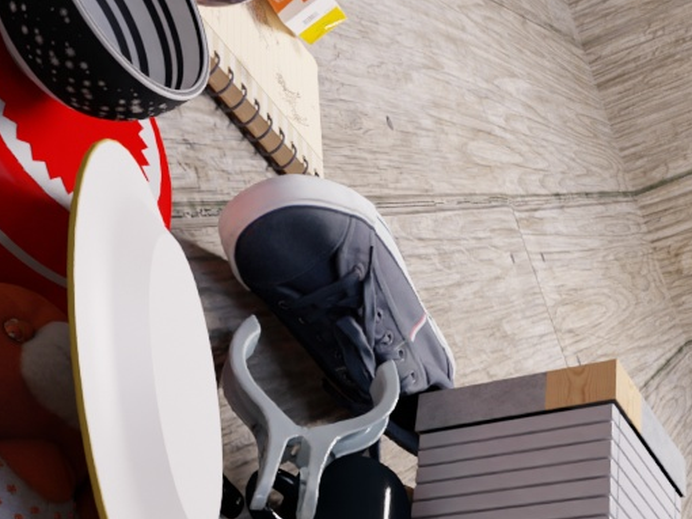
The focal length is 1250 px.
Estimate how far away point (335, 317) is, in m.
0.82
